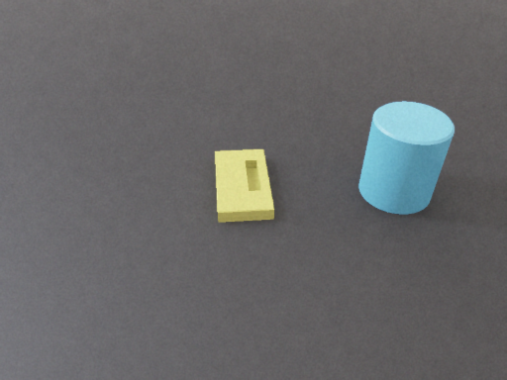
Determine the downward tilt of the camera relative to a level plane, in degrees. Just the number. 41
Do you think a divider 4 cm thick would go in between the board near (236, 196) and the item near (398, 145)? Yes
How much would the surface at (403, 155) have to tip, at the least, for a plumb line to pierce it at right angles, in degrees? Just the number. 90
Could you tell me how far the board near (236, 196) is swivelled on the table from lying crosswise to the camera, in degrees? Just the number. 85
